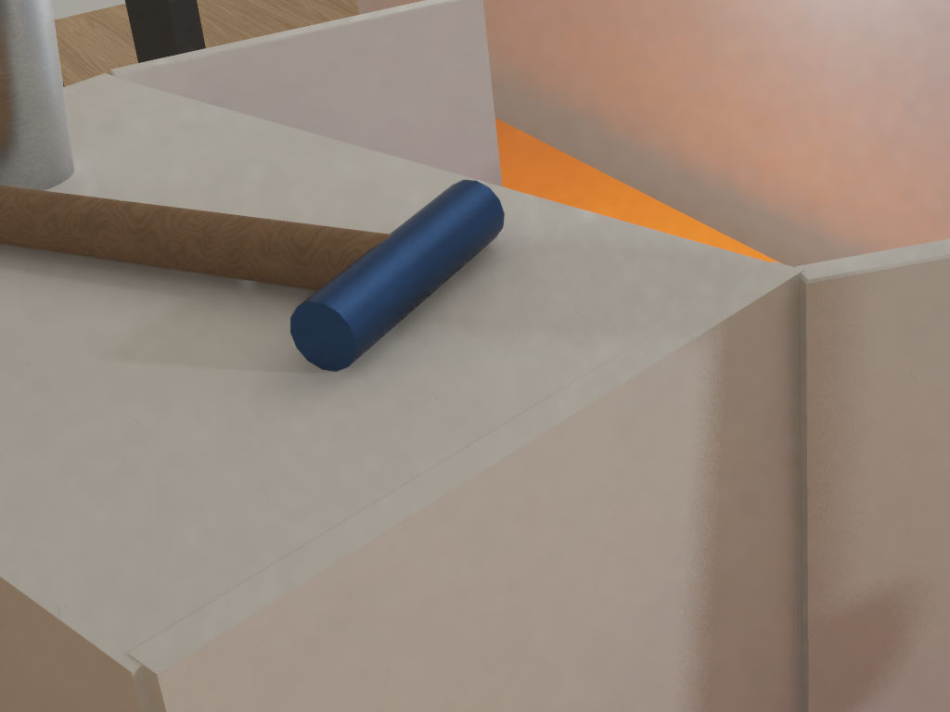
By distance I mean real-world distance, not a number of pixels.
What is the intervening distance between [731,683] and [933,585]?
3.78 inches

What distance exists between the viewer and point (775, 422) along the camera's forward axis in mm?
586

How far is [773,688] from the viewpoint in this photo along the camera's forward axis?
2.109 ft

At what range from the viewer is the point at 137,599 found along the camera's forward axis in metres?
0.44

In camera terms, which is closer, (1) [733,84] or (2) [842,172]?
(2) [842,172]

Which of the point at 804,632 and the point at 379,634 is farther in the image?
the point at 804,632

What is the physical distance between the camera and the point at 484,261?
0.61 m

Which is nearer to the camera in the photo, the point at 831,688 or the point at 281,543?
the point at 281,543

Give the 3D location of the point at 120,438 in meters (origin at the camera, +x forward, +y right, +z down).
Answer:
(0.516, -0.117, 0.027)

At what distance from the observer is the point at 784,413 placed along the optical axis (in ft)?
1.93

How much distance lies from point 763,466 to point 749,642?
7.7 cm

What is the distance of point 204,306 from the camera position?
23.59 inches

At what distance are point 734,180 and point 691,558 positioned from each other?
0.82 meters

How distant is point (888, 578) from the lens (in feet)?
2.08

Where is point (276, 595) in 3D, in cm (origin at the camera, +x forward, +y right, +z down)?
(43.0, -5.4, 6.6)

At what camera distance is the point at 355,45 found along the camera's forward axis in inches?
36.53

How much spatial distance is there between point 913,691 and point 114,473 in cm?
35.9
